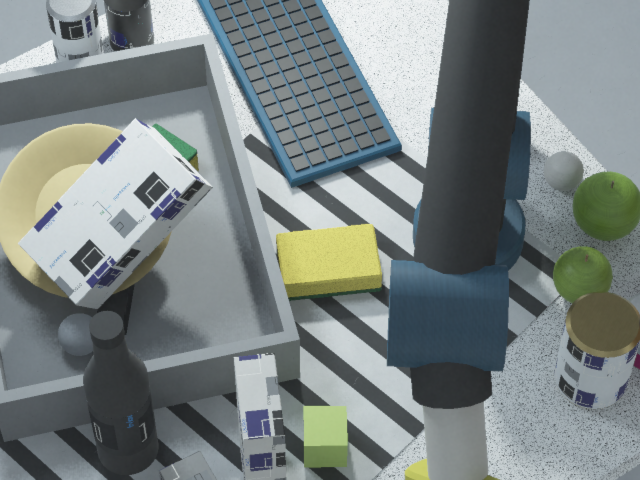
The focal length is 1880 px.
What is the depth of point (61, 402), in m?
1.811
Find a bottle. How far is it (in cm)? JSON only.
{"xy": [119, 399], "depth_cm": 170.7}
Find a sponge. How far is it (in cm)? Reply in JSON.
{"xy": [329, 262], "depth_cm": 192.8}
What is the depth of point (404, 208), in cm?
200.3
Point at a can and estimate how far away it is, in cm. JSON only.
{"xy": [597, 350], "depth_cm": 178.0}
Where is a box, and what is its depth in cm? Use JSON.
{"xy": [260, 418], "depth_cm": 165.3}
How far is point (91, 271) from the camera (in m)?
1.834
